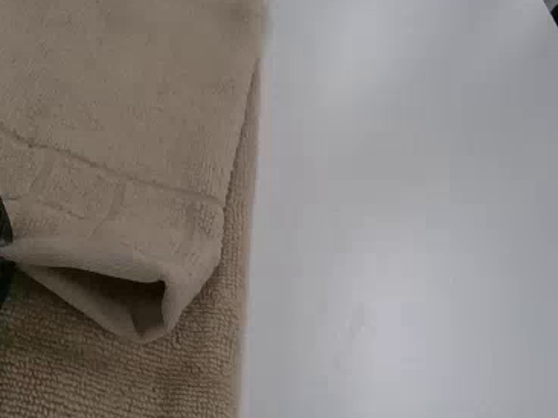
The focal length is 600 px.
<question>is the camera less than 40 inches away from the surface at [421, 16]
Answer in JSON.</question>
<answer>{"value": true}</answer>
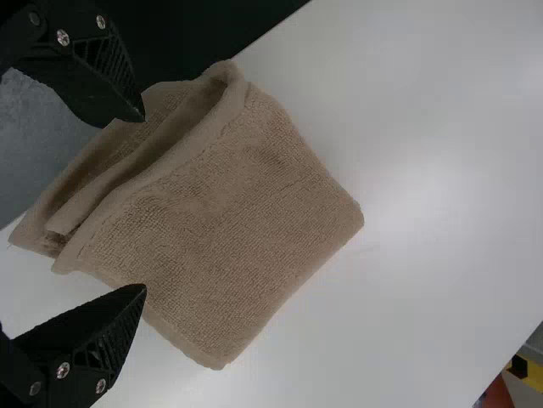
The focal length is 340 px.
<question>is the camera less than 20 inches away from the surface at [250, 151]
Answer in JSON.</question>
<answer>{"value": true}</answer>
